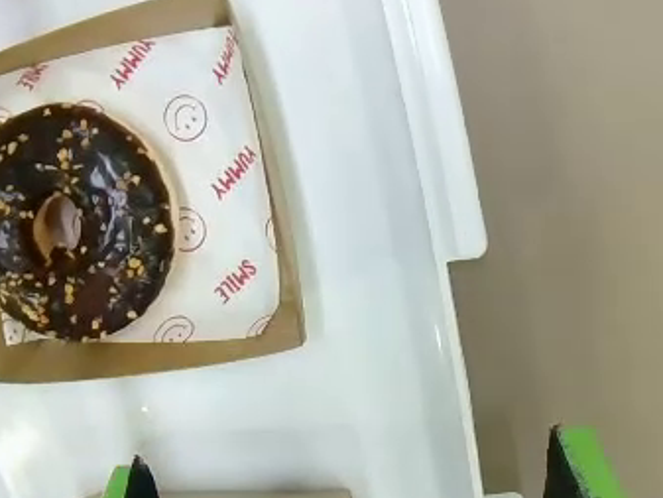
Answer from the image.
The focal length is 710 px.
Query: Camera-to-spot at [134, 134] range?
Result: The depth is 0.26 m.
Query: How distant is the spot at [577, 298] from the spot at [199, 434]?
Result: About 0.17 m apart.
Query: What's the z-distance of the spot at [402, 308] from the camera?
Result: It's about 0.28 m away.
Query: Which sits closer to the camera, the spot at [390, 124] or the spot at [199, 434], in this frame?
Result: The nearer one is the spot at [390, 124].
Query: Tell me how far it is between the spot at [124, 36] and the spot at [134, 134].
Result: The distance is about 0.04 m.
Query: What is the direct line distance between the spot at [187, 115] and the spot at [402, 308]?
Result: Looks like 0.11 m.
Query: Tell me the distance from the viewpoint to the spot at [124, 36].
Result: The depth is 0.26 m.
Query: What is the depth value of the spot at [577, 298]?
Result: Approximately 0.27 m.
